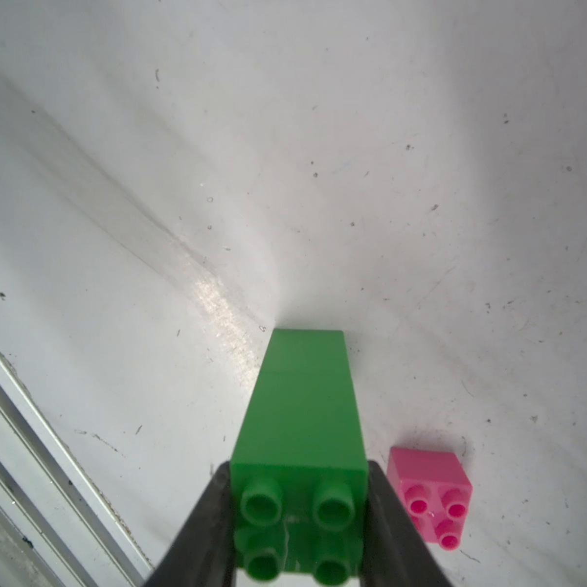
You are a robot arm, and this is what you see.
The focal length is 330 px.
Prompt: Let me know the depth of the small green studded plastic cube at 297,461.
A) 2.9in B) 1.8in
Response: A

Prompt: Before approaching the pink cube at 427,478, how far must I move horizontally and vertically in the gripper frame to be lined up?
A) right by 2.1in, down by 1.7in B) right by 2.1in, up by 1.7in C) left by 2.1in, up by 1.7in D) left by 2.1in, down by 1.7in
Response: A

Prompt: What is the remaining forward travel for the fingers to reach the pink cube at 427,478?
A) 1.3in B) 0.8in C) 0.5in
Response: A

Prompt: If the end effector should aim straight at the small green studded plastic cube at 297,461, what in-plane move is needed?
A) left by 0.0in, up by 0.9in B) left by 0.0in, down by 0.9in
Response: A

